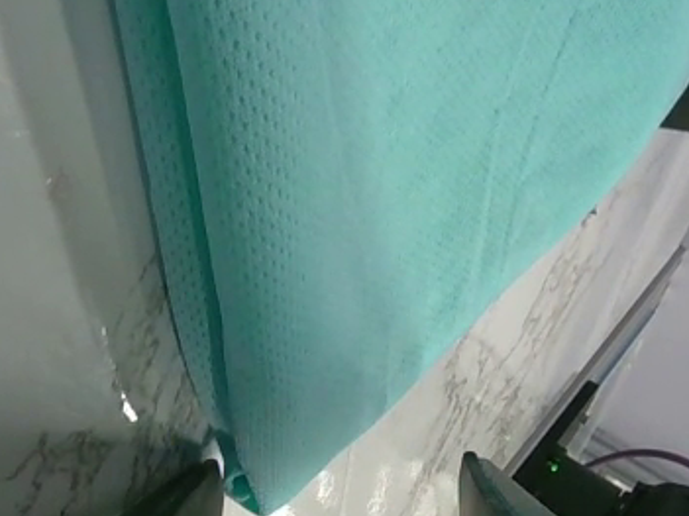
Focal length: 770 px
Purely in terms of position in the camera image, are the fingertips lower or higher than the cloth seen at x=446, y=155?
Lower.
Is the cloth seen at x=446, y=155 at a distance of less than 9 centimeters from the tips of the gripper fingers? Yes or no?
Yes.
